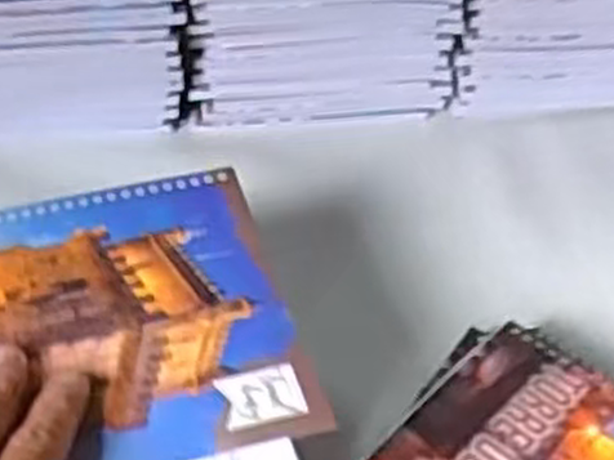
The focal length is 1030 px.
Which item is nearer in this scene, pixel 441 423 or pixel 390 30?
pixel 441 423

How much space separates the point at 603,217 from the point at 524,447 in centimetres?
19.2

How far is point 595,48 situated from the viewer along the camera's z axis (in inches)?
24.66

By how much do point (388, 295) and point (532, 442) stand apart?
0.403 feet

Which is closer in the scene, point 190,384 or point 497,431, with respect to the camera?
point 190,384

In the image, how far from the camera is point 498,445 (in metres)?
0.439

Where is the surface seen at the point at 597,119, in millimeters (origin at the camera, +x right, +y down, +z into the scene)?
(182, -70, 653)

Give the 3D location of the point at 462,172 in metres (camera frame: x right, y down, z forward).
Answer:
(0.091, -0.034, 0.609)

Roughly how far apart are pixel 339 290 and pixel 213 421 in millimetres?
173

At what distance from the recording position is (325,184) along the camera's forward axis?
1.936 feet

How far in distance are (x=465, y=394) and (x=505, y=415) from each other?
0.061ft

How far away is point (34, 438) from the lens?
1.125ft

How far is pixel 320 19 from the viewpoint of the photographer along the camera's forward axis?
58.7cm

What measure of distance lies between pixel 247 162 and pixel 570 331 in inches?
8.01

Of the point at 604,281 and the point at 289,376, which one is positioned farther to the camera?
the point at 604,281

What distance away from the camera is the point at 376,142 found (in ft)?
2.051

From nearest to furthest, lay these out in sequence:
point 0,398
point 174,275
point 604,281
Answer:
point 0,398, point 174,275, point 604,281

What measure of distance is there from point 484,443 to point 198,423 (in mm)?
131

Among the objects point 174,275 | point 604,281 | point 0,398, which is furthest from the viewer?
point 604,281

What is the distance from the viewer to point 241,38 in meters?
0.590

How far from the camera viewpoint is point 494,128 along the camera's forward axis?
25.27 inches

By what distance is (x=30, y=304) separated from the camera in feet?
1.352

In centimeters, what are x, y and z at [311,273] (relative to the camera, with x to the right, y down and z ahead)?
(0.2, 2.3, 54.1)
